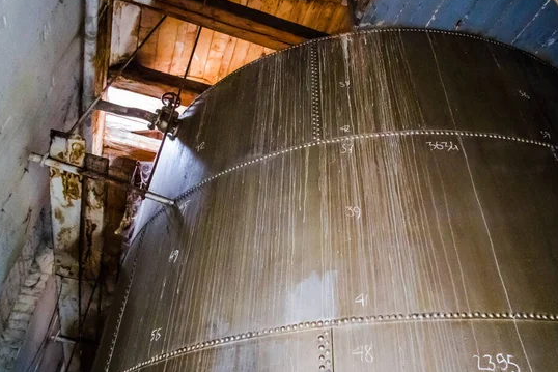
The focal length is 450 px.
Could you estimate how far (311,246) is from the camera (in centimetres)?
258

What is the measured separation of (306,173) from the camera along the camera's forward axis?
9.60 ft

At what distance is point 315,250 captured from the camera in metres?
2.55

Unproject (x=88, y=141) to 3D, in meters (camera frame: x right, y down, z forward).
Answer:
(-2.49, -0.58, 5.89)

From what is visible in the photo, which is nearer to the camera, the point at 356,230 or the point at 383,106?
the point at 356,230

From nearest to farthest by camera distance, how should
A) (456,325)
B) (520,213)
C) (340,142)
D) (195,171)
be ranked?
(456,325) → (520,213) → (340,142) → (195,171)

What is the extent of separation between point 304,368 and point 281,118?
183 centimetres

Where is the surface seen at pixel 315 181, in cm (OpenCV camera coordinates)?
(24, -3, 285)

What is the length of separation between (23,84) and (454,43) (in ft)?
11.1

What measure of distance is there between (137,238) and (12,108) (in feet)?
4.75

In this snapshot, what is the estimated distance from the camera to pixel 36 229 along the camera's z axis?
557 centimetres

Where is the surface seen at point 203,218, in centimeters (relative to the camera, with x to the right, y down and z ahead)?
(-53, 23, 318)

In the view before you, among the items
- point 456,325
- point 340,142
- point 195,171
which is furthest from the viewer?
point 195,171

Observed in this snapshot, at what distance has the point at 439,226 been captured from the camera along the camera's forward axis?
2.46 meters

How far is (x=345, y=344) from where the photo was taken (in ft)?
7.09

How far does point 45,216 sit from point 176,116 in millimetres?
2727

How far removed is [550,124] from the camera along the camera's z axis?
3.12m

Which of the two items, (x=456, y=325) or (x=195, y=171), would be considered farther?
(x=195, y=171)

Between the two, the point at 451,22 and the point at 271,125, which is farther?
the point at 451,22

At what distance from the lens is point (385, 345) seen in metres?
2.12

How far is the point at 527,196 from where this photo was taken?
8.52 feet

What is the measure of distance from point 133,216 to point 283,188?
10.2ft

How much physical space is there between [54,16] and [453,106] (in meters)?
3.23
